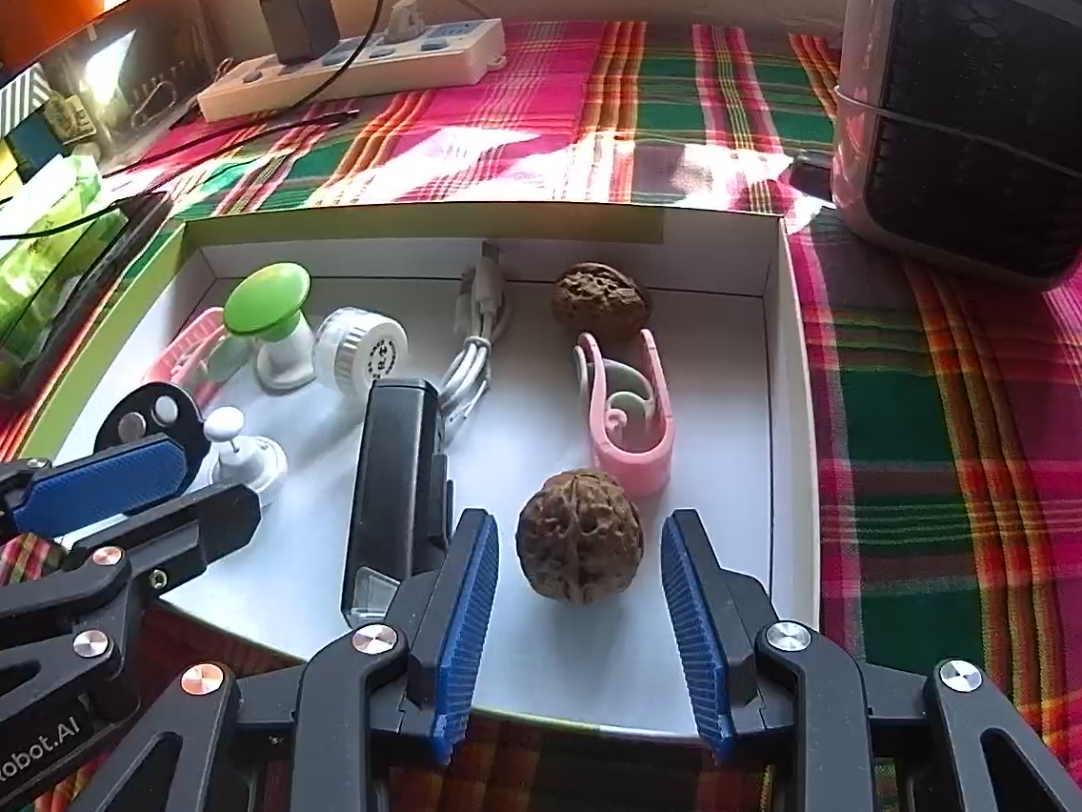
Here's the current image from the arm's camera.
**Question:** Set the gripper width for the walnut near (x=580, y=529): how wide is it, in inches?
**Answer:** 1.1 inches

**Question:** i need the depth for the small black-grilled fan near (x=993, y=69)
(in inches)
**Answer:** 5.2 inches

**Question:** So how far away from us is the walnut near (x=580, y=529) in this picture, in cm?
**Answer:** 11.8 centimetres

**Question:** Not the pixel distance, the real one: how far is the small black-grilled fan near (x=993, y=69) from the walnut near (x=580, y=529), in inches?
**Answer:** 7.3 inches

